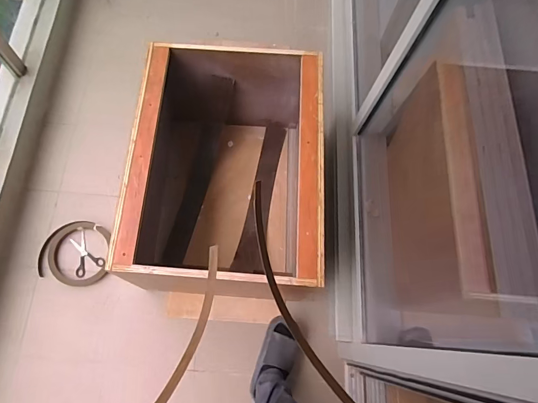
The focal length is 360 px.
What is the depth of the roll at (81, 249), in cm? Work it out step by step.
Edge pixels: (37, 259), (106, 259)
Physical span: about 25.2 cm
Apparent span = 106 - 37 = 69 px
Depth = focal length * physical span / apparent span = 360 * 25.2 / 69 = 131.5 cm
